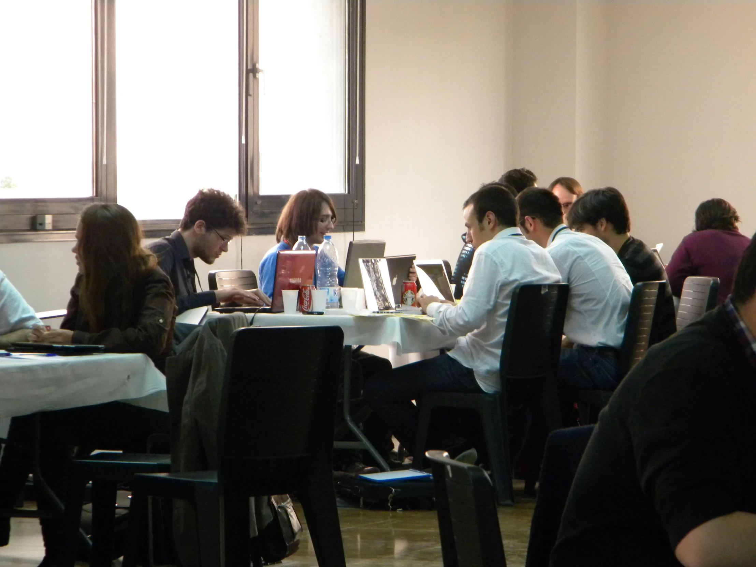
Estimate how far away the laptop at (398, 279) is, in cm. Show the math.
Edge pixels: (391, 256), (400, 304)
True span ≈ 20.2 cm
Span in the image = √((400 - 391)² + (304 - 256)²) = 49 px
Focal length ≈ 2150 px
Depth = focal length · true span / span in the image = 2150 · 20.2 / 49 = 886.3 cm
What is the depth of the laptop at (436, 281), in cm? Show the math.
Edge pixels: (415, 261), (453, 302)
True span ≈ 24.4 cm
Span in the image = √((453 - 415)² + (302 - 261)²) = 56 px
Depth = focal length · true span / span in the image = 2150 · 24.4 / 56 = 936.8 cm
